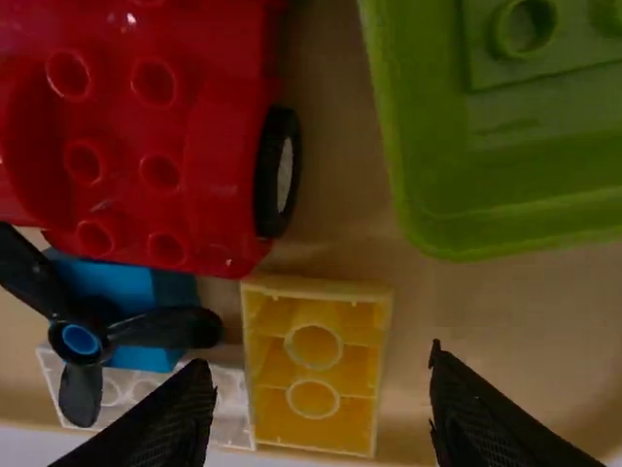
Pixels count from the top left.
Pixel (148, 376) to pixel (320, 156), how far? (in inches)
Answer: It's about 3.1 in.
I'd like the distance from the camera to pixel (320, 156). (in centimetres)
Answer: Its depth is about 9.1 cm.
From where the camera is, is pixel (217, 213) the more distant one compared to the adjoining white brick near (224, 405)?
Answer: No.
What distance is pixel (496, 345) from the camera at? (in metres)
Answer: I'd estimate 0.105 m.
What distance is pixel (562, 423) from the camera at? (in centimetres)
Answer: That's 11.1 cm.
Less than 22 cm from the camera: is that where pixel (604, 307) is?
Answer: Yes.
